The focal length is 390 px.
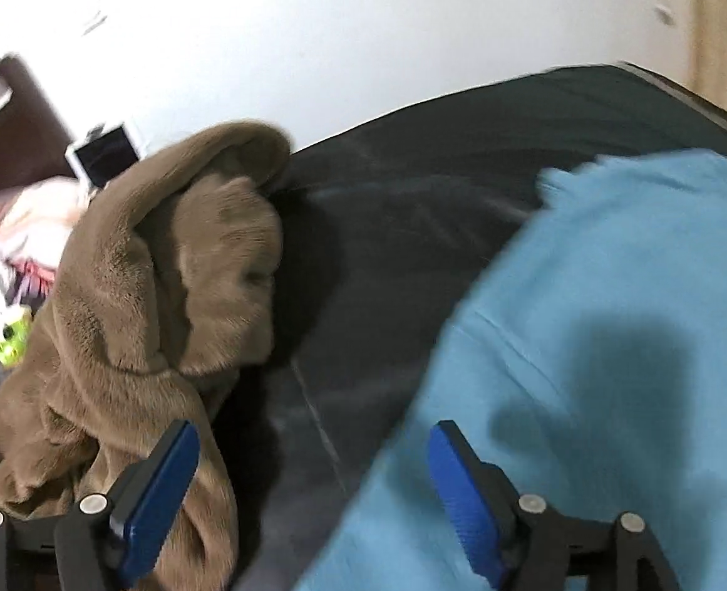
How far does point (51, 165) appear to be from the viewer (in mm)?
786

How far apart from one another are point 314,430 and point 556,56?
3.635 ft

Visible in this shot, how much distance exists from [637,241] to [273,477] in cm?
33.3

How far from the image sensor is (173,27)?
0.663 m

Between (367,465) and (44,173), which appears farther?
(44,173)

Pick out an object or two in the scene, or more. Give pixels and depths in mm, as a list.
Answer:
- dark sheet (383, 274): 302 mm
- brown fluffy garment (133, 349): 185 mm

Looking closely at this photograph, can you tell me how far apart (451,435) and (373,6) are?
93.4 centimetres

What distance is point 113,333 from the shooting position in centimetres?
18.8

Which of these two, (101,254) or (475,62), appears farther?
(475,62)

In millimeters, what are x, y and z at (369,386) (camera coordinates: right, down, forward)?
(4, 58, 243)

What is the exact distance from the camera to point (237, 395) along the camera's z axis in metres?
0.255

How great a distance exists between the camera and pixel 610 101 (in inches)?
17.20

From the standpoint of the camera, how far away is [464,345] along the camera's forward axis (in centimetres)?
24.0

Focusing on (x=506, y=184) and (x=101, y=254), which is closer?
(x=101, y=254)

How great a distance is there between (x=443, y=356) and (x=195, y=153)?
0.229m

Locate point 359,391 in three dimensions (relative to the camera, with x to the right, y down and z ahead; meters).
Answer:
(-0.002, 0.061, 0.242)

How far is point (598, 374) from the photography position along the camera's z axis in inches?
7.96

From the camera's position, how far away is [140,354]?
18.4 centimetres
